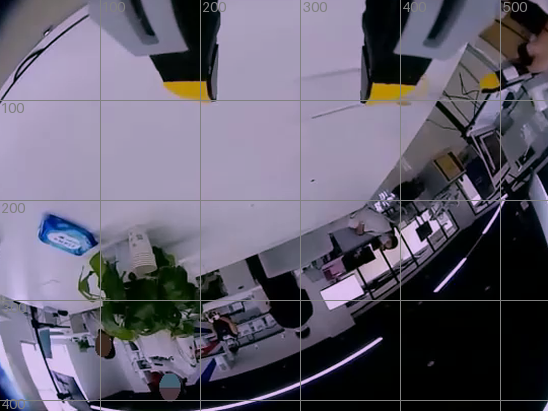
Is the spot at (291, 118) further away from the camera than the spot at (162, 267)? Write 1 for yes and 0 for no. 0
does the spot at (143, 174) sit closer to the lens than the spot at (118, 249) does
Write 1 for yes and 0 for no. 1
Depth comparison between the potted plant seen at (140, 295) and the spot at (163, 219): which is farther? the spot at (163, 219)
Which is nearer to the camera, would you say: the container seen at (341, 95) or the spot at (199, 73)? the spot at (199, 73)
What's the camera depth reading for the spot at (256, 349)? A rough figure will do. 390 cm
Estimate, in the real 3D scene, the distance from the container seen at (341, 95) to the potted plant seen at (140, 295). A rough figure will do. 63 cm
